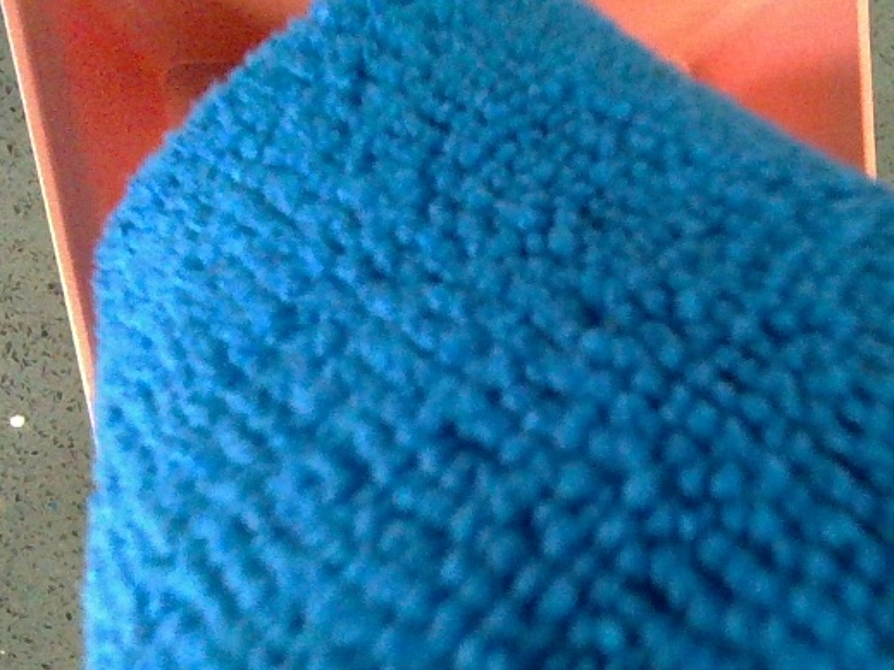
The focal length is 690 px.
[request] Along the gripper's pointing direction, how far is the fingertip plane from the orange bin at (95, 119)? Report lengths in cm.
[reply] 13.5 centimeters
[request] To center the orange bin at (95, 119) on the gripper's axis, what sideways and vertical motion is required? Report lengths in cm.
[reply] left: 13.6 centimeters; up: 4.7 centimeters
